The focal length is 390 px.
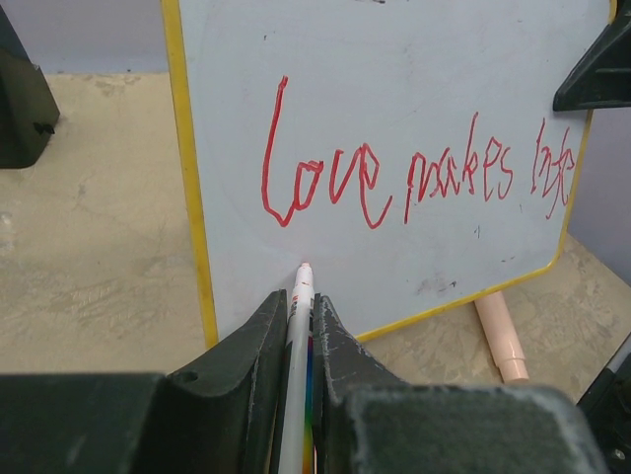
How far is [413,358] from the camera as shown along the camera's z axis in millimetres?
400

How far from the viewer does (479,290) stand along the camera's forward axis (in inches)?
10.99

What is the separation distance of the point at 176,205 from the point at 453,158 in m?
0.32

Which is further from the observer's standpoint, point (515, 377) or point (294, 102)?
point (515, 377)

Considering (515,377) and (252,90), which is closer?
(252,90)

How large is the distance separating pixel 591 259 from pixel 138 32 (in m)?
0.81

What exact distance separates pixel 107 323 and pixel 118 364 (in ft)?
0.13

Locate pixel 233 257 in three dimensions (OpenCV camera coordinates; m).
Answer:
(-0.041, 0.008, 0.176)

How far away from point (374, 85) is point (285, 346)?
0.13 meters

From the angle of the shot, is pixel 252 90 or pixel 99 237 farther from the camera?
pixel 99 237

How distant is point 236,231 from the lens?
0.17m

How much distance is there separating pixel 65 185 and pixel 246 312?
0.34m

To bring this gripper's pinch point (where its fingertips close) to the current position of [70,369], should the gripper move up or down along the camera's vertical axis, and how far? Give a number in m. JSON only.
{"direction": "down", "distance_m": 0.076}

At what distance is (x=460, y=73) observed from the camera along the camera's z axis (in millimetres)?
210

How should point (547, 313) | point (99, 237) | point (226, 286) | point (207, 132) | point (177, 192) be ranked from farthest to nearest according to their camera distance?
point (547, 313)
point (177, 192)
point (99, 237)
point (226, 286)
point (207, 132)

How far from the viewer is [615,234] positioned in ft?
2.15

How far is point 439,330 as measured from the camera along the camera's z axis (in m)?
0.44

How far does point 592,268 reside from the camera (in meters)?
0.62

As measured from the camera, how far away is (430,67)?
7.84 inches

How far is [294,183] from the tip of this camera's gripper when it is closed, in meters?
0.06

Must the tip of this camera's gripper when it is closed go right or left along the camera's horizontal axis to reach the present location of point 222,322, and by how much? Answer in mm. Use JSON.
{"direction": "left", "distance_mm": 39}

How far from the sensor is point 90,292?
340mm

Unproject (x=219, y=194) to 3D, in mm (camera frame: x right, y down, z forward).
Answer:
(-44, -20, 165)

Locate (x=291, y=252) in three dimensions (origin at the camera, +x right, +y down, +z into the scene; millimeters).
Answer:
(-15, 6, 190)

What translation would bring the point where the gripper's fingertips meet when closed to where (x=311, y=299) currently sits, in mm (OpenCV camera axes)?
(4, -1, 2)

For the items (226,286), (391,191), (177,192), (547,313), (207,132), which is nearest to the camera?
(207,132)

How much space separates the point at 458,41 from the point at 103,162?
408mm
